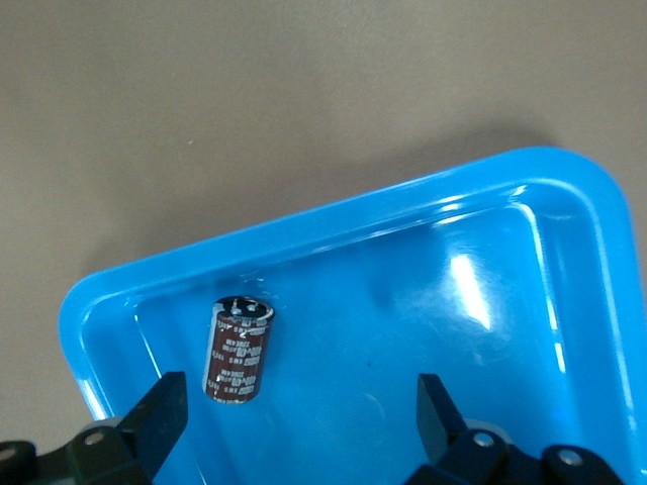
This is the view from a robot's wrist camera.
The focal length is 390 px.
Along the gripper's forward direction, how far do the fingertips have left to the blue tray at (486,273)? 1.0 inches
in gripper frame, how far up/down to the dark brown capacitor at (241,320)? 1.1 inches up
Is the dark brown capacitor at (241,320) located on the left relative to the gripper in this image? Yes
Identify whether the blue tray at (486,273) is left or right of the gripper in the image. Right
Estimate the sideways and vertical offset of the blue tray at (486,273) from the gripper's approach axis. 3.4 inches right, 1.9 inches up
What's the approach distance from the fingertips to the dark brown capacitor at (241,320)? 0.6 inches
